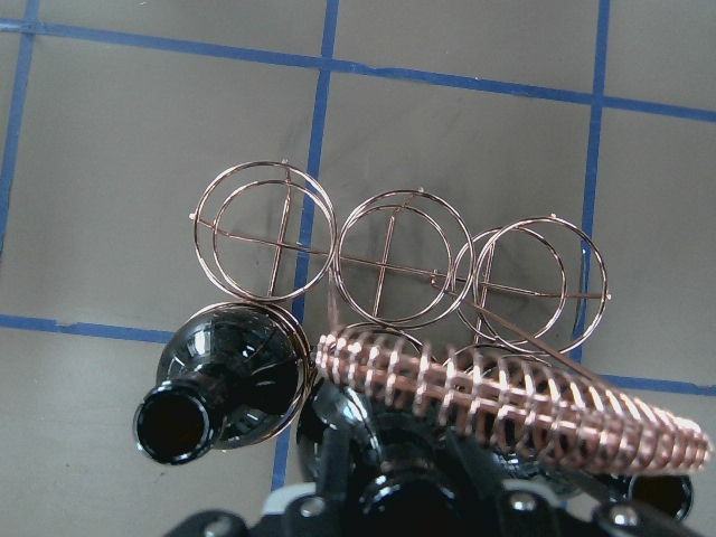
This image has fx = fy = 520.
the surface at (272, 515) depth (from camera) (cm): 10.9
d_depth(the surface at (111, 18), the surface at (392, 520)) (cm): 30.7
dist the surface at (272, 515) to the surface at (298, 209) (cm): 33.4
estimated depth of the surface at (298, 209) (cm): 42.7
